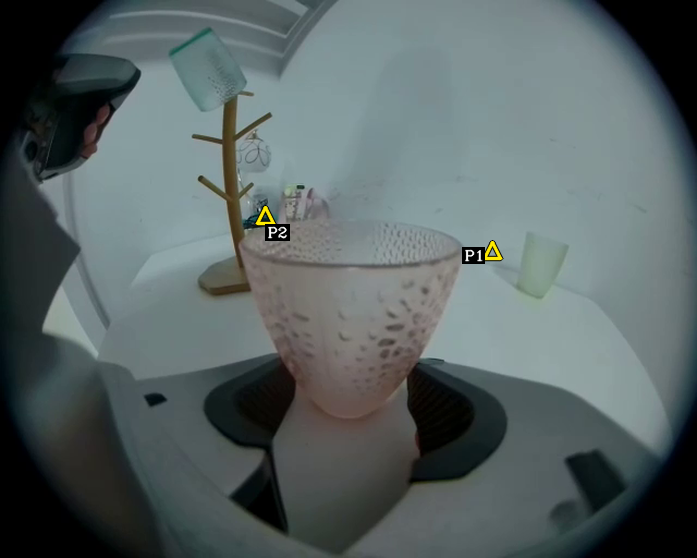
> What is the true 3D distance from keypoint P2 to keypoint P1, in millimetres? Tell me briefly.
Close to 755 mm.
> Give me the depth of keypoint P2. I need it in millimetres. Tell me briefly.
Estimated at 597 mm.
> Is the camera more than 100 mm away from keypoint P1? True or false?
True.
